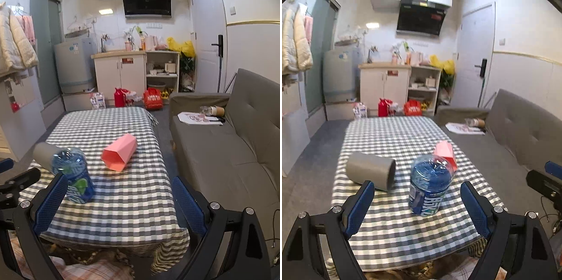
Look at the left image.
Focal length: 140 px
The real-world width of the pink faceted cup at (119,151) is close to 6 cm.
The camera depth at the grey sofa at (235,147) is 65 cm.
In the real scene, the grey sofa at (235,147) and the pink faceted cup at (119,151) are separated by 78 cm, point to point.
